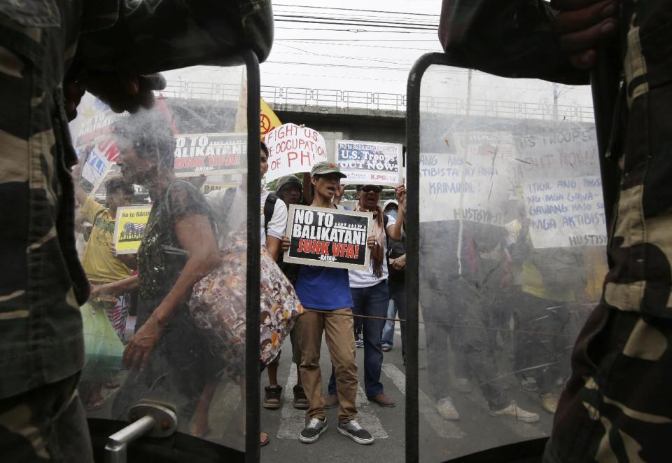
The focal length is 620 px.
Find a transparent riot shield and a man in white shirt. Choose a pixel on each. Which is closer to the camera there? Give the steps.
Transparent riot shield: at (173, 253), depth ≈ 177.3 cm
Man in white shirt: at (373, 292), depth ≈ 398.7 cm
Comparison: 177.3 < 398.7
Answer: transparent riot shield
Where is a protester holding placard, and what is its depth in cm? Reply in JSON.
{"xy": [327, 320], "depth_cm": 342.4}
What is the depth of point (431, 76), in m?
1.767
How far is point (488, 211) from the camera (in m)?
1.818
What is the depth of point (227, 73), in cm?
175.3
